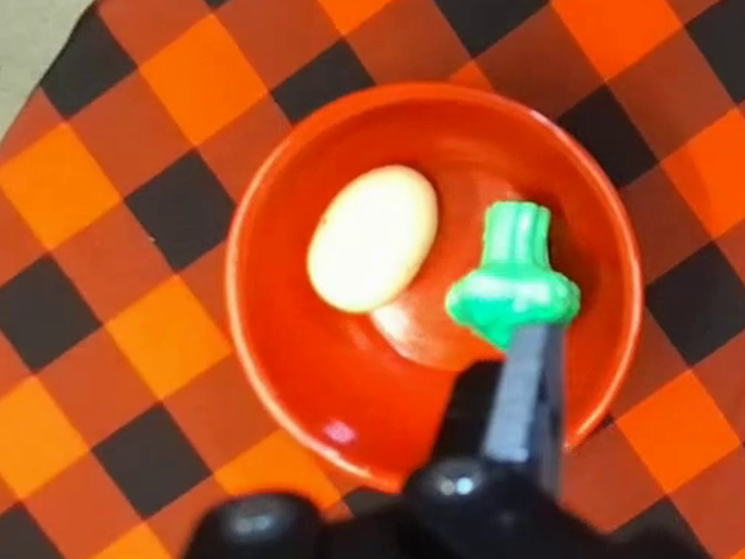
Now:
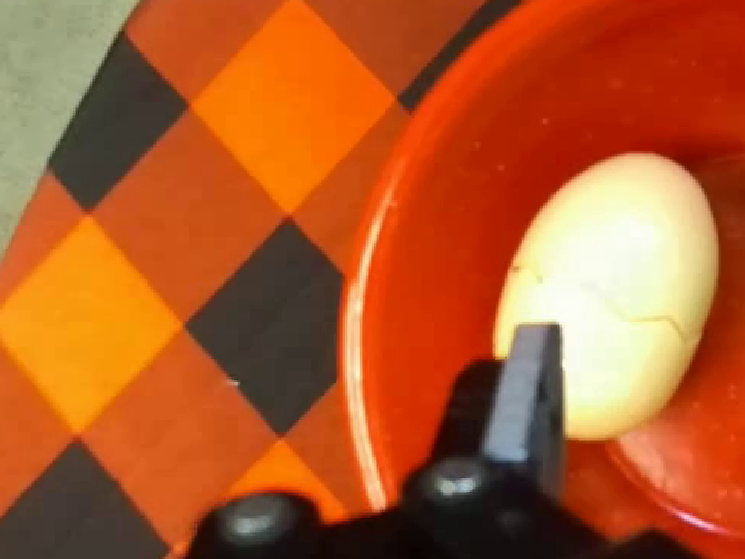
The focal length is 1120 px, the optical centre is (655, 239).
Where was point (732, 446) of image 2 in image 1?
[430, 320]
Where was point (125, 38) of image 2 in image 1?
[96, 12]
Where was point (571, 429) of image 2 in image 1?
[344, 307]
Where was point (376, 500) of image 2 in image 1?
[237, 329]
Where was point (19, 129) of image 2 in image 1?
out of view
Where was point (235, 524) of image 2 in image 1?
on the gripper
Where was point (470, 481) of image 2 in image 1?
on the gripper
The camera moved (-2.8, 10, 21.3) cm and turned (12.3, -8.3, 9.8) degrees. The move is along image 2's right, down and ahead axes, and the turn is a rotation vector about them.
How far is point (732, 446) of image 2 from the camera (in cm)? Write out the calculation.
Match in image 1: (430, 320)
Lens distortion: small
With the camera's turn undone = (430, 320) rotated by (-12.3, 8.3, -9.8) degrees = (627, 590)
Parallax in y = 590 - 446 = 144 px
Pixels from centre = 590 - 239 = 351 px
Depth = (focal length * move down - pixels from centre * move ahead) / parallax = (1120 * 10 - 351 * 21.3) / 144 = (11200 - 7476.3) / 144 = 3723.7 / 144 = 25.9 cm
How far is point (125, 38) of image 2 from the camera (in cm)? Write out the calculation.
Match in image 1: (96, 12)
Lens distortion: small
With the camera's turn undone = (96, 12) rotated by (-12.3, 8.3, -9.8) degrees = (283, 339)
Parallax in y = 339 - 38 = 301 px
Pixels from centre = 339 - 239 = 100 px
Depth = (focal length * move down - pixels from centre * move ahead) / parallax = (1120 * 10 - 100 * 21.3) / 301 = (11200 - 2130) / 301 = 9070 / 301 = 30.1 cm
